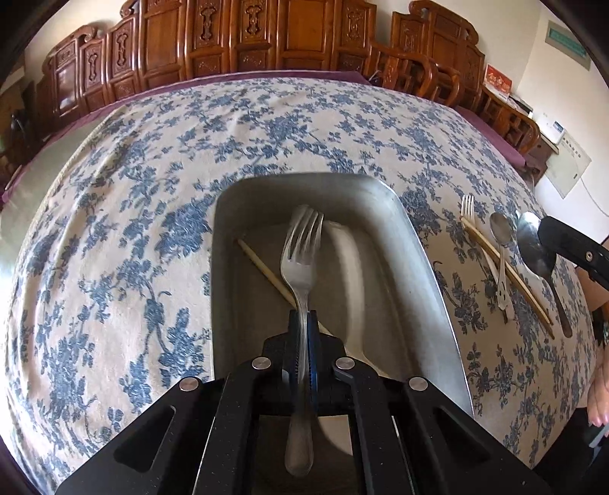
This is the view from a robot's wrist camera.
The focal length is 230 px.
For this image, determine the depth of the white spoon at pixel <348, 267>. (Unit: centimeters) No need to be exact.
18 centimeters or so.
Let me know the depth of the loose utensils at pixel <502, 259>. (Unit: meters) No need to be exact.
It's roughly 0.19 meters from the lens.
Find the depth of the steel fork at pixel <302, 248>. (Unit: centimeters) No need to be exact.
Estimated at 16 centimeters.
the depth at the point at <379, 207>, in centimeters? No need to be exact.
Approximately 17 centimeters.
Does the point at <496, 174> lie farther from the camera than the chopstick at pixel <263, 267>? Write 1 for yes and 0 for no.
1
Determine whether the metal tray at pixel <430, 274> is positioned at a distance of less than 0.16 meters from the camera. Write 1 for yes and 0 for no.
1
